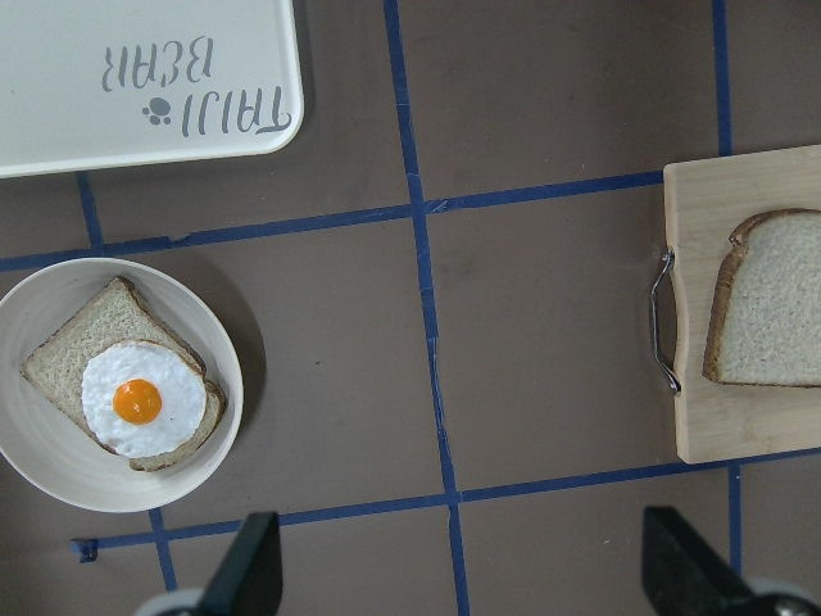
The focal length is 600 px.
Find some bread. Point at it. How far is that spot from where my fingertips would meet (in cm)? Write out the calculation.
Where the fingertips would meet: pixel (457, 522), depth: about 16.0 cm
Bread: pixel (765, 317), depth: about 44.9 cm
Ahead = object depth - fingertip depth = 44.9 - 16.0 = 28.9 cm
Right of the fingertips: about 25.4 cm
Down from the fingertips: about -5.0 cm
Straight-line distance = sqrt(ahead^2 + right^2 + down^2) = sqrt(28.9^2 + 25.4^2 + (-5.0)^2) = 38.8 cm
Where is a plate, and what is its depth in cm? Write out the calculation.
Pixel: (44, 445)
Edges: (121, 261), (121, 511)
Apparent size = 511 - 261 = 250 px
Real size: about 19.8 cm
Depth = focal length * real size / apparent size = 600 * 19.8 / 250 = 47.5 cm
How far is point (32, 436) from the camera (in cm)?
46.9
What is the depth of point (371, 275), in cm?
46.2
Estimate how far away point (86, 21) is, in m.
0.42
